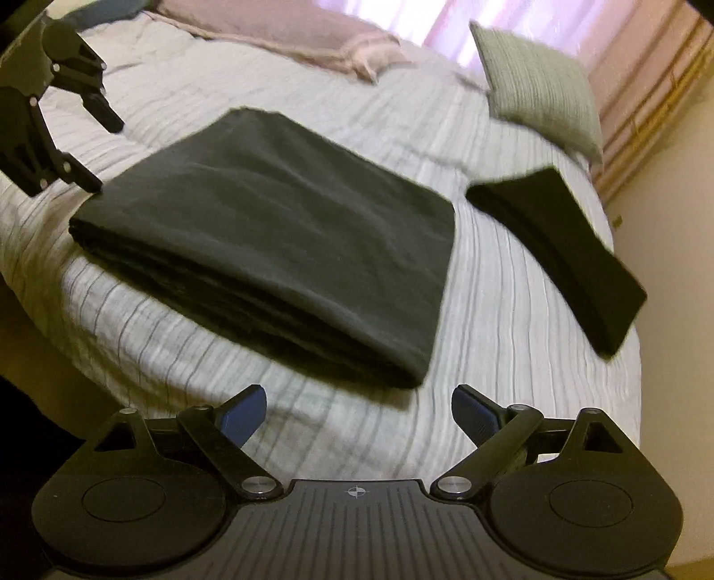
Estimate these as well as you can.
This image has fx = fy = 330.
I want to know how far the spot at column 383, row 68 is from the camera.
Roughly 613 mm from the viewpoint.
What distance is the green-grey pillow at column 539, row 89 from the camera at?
I'd estimate 586 mm.
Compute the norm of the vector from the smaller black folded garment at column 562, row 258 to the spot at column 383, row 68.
Approximately 565 mm.
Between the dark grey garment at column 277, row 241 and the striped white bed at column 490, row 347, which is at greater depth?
The striped white bed is further away.
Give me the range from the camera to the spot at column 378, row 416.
About 206 mm from the camera.
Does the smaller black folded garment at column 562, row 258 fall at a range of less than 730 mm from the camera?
yes
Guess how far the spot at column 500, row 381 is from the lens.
It's 257 mm away.
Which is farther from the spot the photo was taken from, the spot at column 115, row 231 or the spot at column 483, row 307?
The spot at column 483, row 307 is farther.
